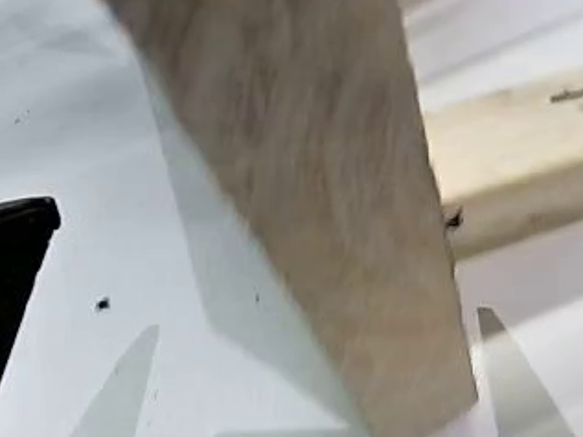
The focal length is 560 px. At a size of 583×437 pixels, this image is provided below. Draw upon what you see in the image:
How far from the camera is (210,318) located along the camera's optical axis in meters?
0.162

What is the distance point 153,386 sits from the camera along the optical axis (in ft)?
0.502

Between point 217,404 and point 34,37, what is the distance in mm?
240

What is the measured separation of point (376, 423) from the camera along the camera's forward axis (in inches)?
4.78

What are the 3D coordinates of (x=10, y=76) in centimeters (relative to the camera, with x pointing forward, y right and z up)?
(27.8, -13.8, 7.1)

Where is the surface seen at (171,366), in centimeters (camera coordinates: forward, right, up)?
(15.6, -3.2, -4.0)

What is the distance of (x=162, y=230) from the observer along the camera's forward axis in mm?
188

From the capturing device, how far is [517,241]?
15.2cm

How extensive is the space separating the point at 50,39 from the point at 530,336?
271 mm

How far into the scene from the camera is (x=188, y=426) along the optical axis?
144 mm

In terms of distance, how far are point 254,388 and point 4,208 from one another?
0.080 m

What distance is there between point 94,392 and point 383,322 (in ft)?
0.304

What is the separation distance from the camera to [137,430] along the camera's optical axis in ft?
0.481

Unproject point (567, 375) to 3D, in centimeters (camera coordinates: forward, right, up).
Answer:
(12.9, 6.4, -3.6)

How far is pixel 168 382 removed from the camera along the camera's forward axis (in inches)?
6.01

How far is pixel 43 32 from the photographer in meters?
0.301
